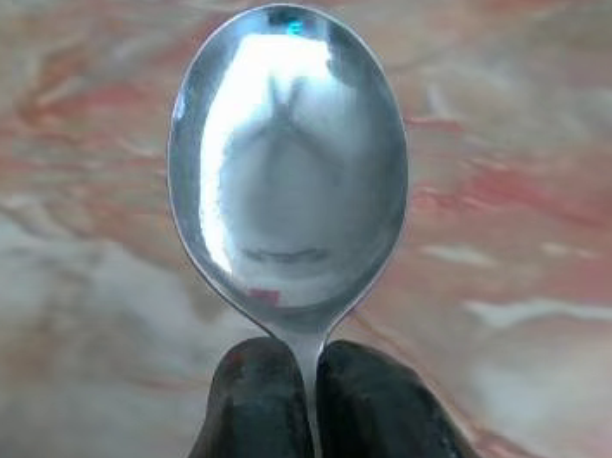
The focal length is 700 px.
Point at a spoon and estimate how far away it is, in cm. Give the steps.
Location: (286, 161)
Opposite edges: (182, 240), (396, 240)
Span in pixels = 396 − 182 = 214 px
True span ≈ 3.6 cm
Distance from the camera = focal length × true span / span in pixels = 700 × 3.6 / 214 = 11.8 cm
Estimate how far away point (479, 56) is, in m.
0.317
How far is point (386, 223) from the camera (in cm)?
11.7
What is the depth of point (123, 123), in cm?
29.6
